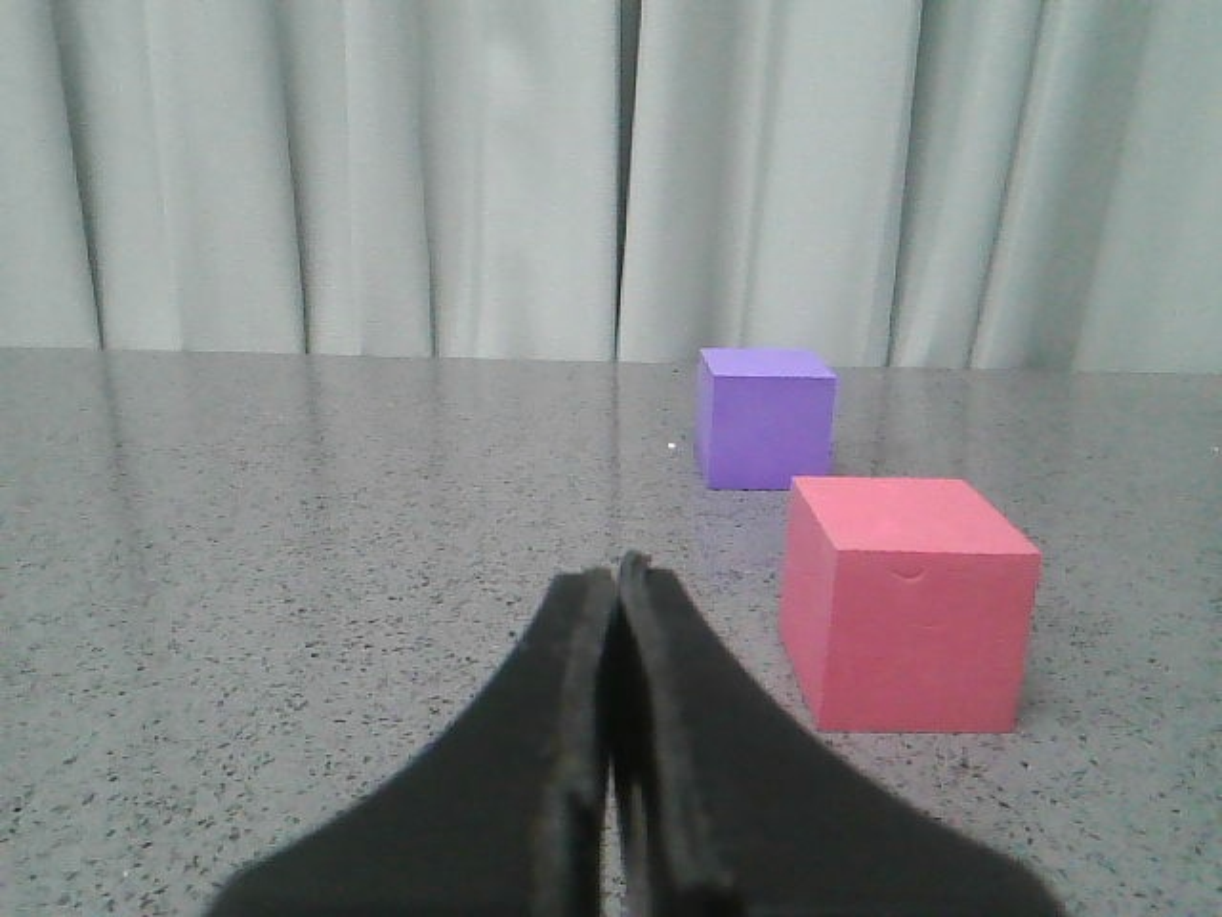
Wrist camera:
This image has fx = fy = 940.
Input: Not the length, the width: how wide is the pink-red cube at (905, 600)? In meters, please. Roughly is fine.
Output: About 0.09 m
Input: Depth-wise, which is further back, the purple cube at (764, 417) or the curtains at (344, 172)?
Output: The curtains
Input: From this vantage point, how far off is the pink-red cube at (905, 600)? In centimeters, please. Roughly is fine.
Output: About 27 cm
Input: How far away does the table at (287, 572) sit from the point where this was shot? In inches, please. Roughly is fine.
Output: About 15 in
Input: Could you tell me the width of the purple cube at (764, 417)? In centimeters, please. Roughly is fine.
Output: About 7 cm
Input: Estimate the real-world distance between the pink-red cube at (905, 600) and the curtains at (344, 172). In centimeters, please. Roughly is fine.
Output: About 55 cm
